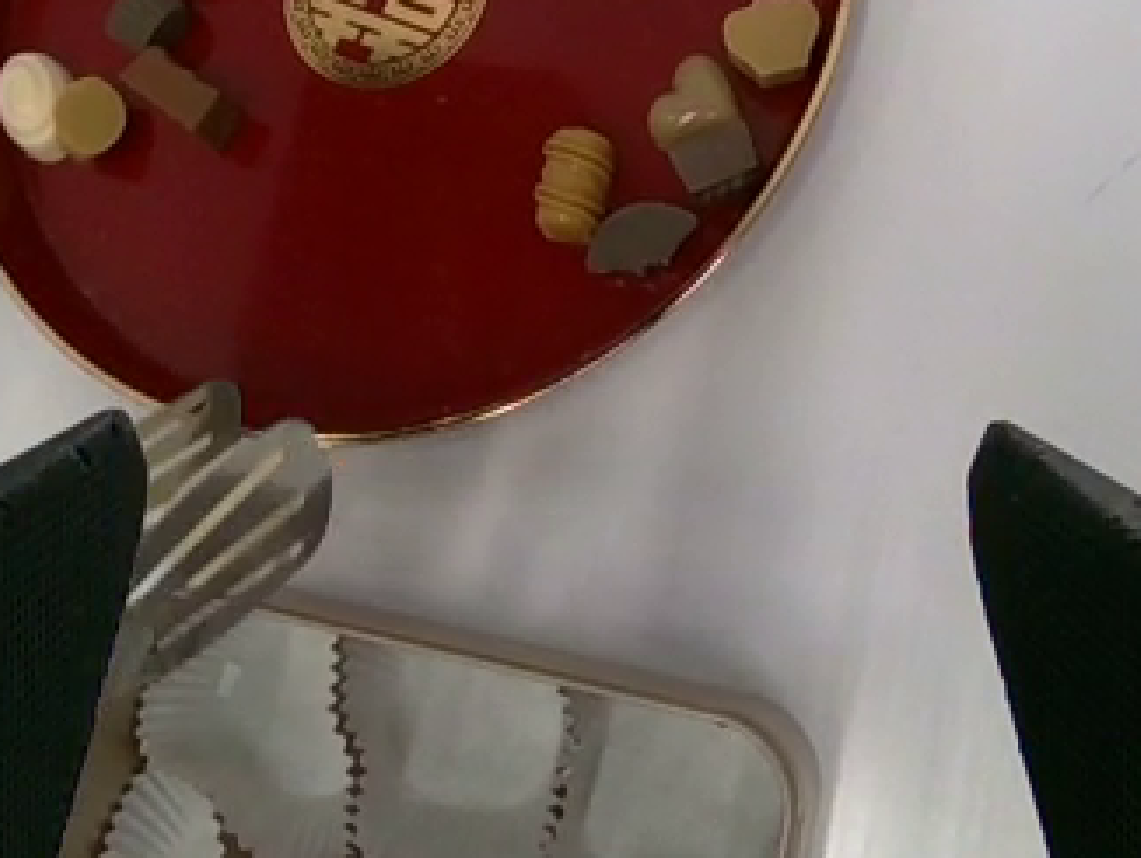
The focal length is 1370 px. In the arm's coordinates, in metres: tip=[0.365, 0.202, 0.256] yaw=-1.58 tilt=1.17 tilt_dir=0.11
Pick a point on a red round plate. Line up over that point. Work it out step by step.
Red round plate: at (348, 264)
Going straight down, the gripper lands at: (793, 589)
Error right in the picture ≈ -0.130 m
Error up in the picture ≈ 0.097 m
Picture right, in the arm's axes = (cos(yaw), sin(yaw)) = (cos(-1.58), sin(-1.58)) = (-0.009, -1.000)
Picture up, in the arm's axes = (-sin(yaw), cos(yaw)) = (1.000, -0.009)
Move = error right × picture right + error up × picture up = -0.130 × (-0.009, -1.000) + 0.097 × (1.000, -0.009) = (0.098, 0.129) m
Goal = tip + move = (0.365, 0.202) + (0.098, 0.129) = (0.463, 0.331) m
Distance to move = √(0.098² + 0.129²) = 0.162 m
Lined up to begin with (within 0.02 m)? 0.162 ≥ 0.02, so no
